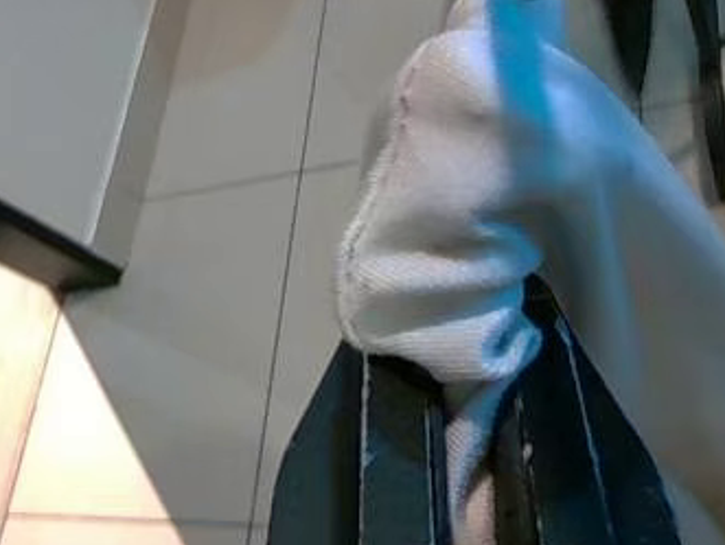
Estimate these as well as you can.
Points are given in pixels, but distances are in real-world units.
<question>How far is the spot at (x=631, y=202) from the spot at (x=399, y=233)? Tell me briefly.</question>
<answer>Around 3.1 cm.</answer>
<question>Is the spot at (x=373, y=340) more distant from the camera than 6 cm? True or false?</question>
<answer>True.</answer>
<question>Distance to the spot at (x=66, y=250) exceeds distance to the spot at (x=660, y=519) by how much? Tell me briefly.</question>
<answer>Looks like 123.7 cm.</answer>
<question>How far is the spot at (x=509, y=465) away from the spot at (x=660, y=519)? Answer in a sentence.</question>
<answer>That's roughly 1.3 cm.</answer>
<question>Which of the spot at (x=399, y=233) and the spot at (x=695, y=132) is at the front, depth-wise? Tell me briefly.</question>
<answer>The spot at (x=399, y=233), by the look of it.</answer>
